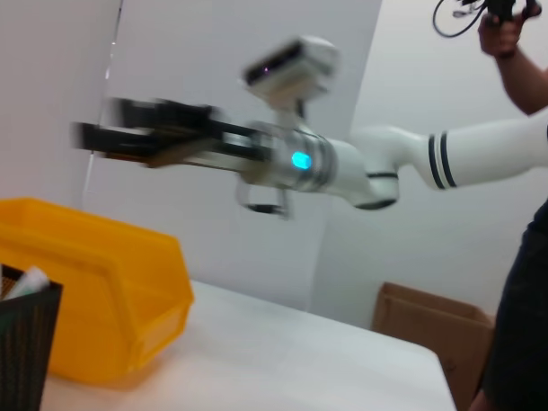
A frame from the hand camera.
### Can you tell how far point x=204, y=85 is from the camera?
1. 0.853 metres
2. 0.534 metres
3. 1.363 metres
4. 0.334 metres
1. 0.853 metres

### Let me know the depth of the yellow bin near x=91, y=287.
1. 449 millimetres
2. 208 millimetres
1. 449 millimetres

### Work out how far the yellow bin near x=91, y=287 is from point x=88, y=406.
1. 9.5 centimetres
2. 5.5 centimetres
1. 9.5 centimetres

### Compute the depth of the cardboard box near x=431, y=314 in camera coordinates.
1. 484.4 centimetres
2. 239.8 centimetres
2. 239.8 centimetres

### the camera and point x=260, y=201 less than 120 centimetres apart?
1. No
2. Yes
2. Yes

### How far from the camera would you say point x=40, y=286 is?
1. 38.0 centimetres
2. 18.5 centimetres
1. 38.0 centimetres

